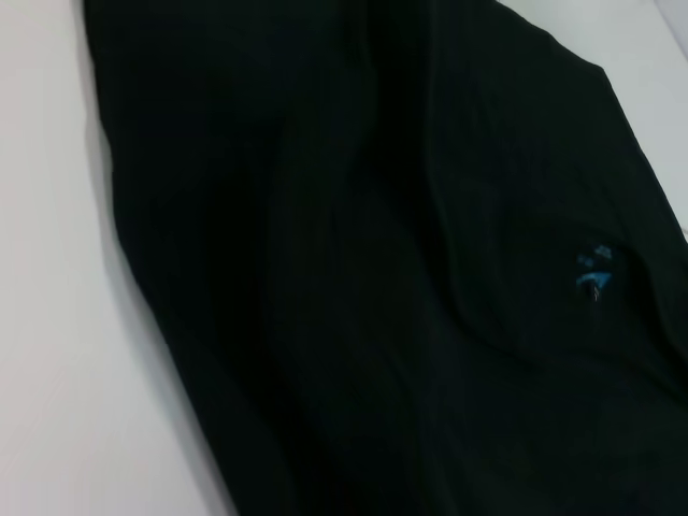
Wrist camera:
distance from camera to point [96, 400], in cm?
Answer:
The camera is 17.4 centimeters from point [96, 400].
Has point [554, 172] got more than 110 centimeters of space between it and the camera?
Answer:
no
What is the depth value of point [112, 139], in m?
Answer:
It's roughly 0.218 meters from the lens.
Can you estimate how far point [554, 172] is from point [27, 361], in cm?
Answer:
It comes to 35.7 centimeters.
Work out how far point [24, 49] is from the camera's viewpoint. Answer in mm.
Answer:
Maybe 210 millimeters.
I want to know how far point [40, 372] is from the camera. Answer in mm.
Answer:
It's roughly 169 millimeters from the lens.
